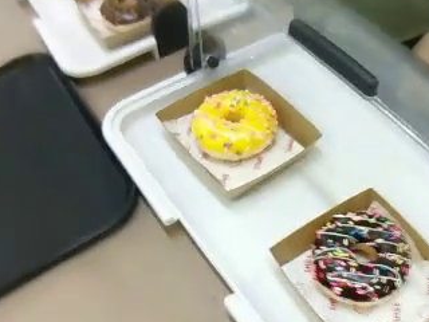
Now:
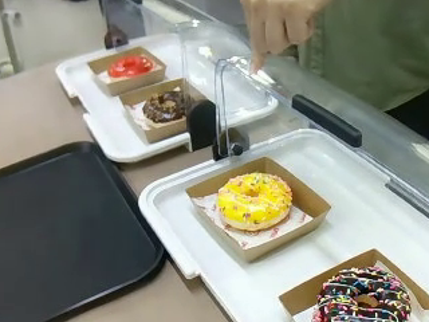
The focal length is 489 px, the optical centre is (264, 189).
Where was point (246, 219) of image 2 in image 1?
[226, 149]
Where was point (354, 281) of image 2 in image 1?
[351, 229]
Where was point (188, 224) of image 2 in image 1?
[161, 156]
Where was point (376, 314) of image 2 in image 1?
[375, 271]
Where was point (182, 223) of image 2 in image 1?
[155, 155]
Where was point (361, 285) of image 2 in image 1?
[359, 234]
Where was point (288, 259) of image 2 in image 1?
[274, 196]
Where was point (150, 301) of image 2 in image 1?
[125, 247]
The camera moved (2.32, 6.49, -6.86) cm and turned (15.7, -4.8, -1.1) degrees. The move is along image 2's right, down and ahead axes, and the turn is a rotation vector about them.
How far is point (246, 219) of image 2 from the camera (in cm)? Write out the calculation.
Match in image 1: (226, 149)
Lens distortion: small
Without the rotation = (226, 149) rotated by (-15.7, 4.8, 1.1) degrees = (267, 284)
Parallax in y = 284 - 219 = 65 px
Pixels from centre = 284 - 189 = 95 px
Depth = (focal length * move down - pixels from centre * move ahead) / parallax = (489 * 6.49 - 95 * (-6.86)) / 65 = (3173.61 - (-651.7)) / 65 = 3825.31 / 65 = 58.9 cm
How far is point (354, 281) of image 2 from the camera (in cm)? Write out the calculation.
Match in image 1: (351, 229)
Lens distortion: small
Without the rotation = (351, 229) rotated by (-15.7, 4.8, 1.1) degrees = (399, 375)
Parallax in y = 375 - 281 = 94 px
Pixels from centre = 375 - 189 = 186 px
Depth = (focal length * move down - pixels from centre * move ahead) / parallax = (489 * 6.49 - 186 * (-6.86)) / 94 = (3173.61 - (-1275.96)) / 94 = 4449.57 / 94 = 47.3 cm
